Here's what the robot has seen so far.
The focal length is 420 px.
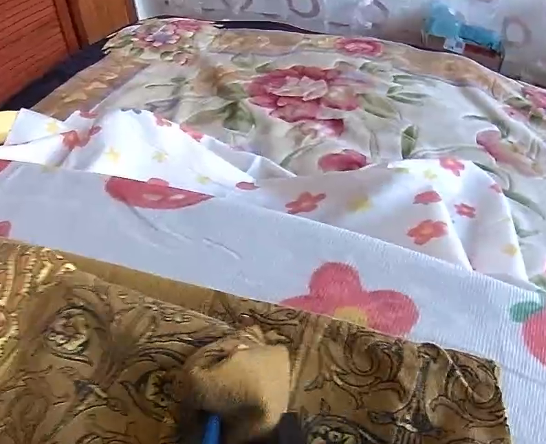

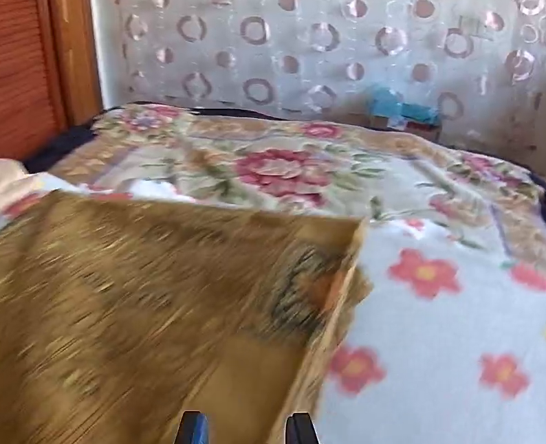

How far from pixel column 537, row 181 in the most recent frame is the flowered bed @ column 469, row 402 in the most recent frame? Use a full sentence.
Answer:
The segment joining the flowered bed @ column 469, row 402 in the most recent frame and pixel column 537, row 181 in the most recent frame has a length of 130.7 cm.
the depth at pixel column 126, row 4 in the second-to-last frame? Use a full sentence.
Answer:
The distance from the camera to pixel column 126, row 4 in the second-to-last frame is 195.0 cm.
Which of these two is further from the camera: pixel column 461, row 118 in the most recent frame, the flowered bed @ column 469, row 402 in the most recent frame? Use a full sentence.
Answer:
Out of pixel column 461, row 118 in the most recent frame and the flowered bed @ column 469, row 402 in the most recent frame, the one further from the camera is pixel column 461, row 118 in the most recent frame.
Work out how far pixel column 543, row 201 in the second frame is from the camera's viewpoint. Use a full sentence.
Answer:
The picture puts pixel column 543, row 201 in the second frame at a depth of 109.6 cm.
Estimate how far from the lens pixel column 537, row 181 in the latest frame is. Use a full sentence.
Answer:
Pixel column 537, row 181 in the latest frame has a depth from the camera of 124.1 cm.
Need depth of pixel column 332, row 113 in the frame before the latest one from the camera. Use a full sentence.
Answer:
Relative to the camera, pixel column 332, row 113 in the frame before the latest one sits at a depth of 76.9 cm.
